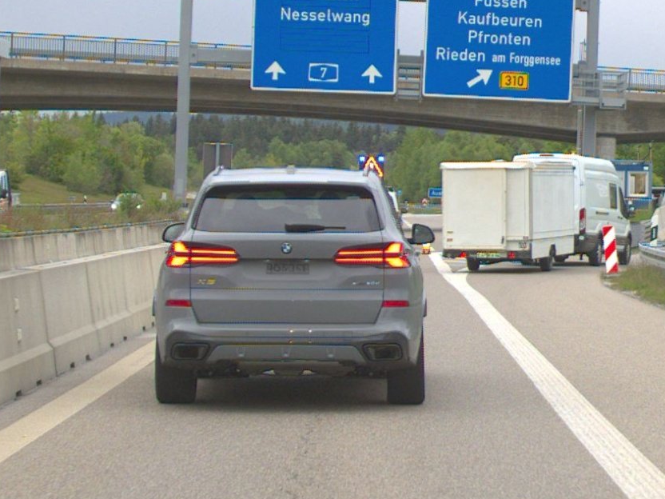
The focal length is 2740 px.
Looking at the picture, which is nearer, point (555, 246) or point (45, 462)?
point (45, 462)

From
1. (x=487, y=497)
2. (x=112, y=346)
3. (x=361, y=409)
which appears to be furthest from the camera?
(x=112, y=346)

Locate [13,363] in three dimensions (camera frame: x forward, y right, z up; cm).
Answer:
(1983, -229, -81)

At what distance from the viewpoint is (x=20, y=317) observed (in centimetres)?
2050

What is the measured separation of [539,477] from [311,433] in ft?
10.2

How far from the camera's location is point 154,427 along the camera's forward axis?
59.9 ft

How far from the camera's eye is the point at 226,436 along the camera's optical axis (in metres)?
17.6

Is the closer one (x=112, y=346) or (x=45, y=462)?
(x=45, y=462)

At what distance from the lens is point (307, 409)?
784 inches

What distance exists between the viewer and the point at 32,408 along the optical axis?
64.9 ft

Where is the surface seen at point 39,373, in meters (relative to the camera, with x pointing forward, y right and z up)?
(21.07, -2.24, -0.94)

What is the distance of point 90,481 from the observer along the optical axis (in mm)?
14747

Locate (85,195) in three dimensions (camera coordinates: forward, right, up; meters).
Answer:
(62.90, -5.63, 1.23)

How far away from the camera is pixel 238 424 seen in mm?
18490

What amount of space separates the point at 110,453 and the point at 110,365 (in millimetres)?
8544

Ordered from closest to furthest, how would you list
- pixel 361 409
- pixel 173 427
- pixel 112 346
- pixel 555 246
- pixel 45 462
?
pixel 45 462 < pixel 173 427 < pixel 361 409 < pixel 112 346 < pixel 555 246

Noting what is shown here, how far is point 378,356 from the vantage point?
18889 millimetres

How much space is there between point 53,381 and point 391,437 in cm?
458

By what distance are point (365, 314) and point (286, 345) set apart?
1.92ft

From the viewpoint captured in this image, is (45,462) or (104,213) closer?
(45,462)

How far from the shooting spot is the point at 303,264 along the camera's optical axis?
1893 cm

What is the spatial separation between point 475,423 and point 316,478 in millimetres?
3854

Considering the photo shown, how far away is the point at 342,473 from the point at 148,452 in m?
1.56
